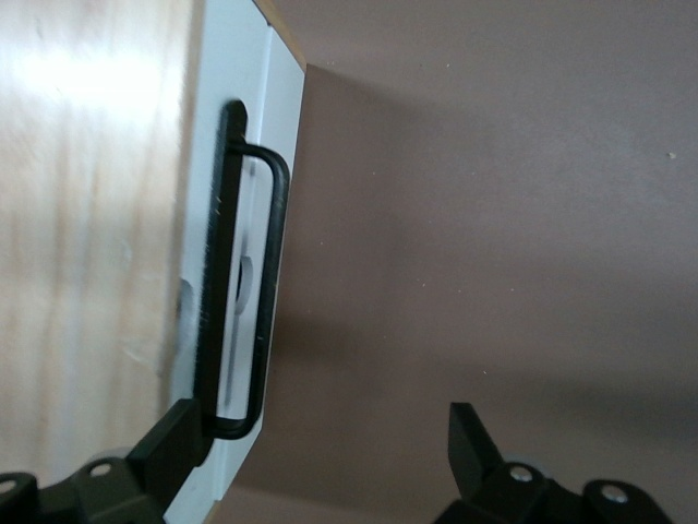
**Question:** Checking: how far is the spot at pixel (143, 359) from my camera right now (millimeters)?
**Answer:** 184 millimeters

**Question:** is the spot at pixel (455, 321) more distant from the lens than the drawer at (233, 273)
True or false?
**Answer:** true

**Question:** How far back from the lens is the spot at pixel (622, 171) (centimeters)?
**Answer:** 34.9 centimeters

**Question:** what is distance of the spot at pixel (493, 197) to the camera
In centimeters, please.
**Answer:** 36.2 centimeters

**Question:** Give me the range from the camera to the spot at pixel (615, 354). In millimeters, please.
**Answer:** 372 millimeters

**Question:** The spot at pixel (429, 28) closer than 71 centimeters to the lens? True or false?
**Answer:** true

